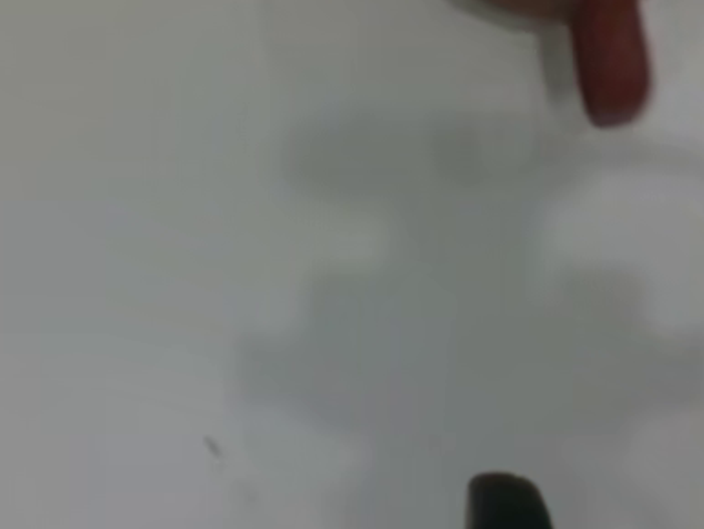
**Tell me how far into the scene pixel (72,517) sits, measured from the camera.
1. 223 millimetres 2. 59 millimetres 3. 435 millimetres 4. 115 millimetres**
3

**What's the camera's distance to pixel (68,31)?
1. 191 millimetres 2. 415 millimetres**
2

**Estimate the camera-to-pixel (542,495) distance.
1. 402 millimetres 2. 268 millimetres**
1

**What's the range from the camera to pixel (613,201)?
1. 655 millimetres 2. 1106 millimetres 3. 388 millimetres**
3

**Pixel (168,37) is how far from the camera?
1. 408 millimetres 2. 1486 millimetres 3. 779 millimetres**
1

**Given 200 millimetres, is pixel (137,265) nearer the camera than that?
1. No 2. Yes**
1

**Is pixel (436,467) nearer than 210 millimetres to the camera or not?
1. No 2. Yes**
1

